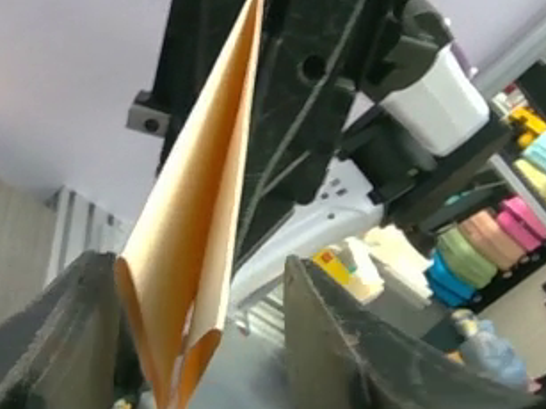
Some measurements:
The point at (329, 260) lies at roughly 117 cm from the camera.
From where the picture was taken, the point at (438, 109) is about 49 cm away.
Of the point at (545, 111) and the point at (408, 281), the camera is closer to the point at (545, 111).
